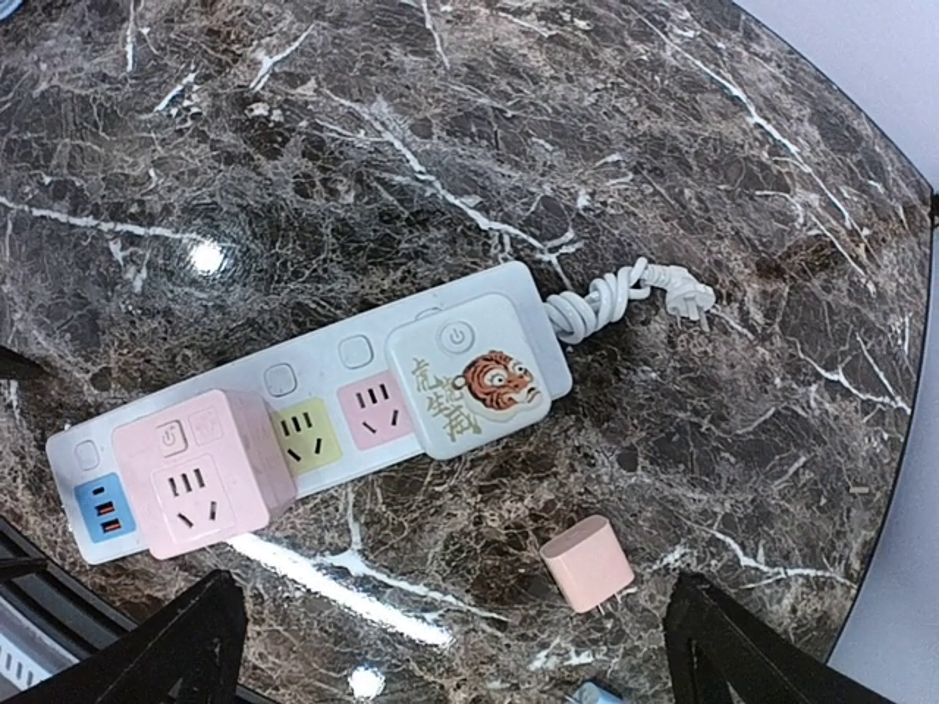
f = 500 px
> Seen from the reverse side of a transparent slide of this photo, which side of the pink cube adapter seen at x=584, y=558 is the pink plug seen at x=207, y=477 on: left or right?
Right
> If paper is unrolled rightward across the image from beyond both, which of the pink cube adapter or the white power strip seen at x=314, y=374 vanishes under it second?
The pink cube adapter
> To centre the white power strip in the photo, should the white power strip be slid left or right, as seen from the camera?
Right
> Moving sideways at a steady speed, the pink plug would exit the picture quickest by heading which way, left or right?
Left
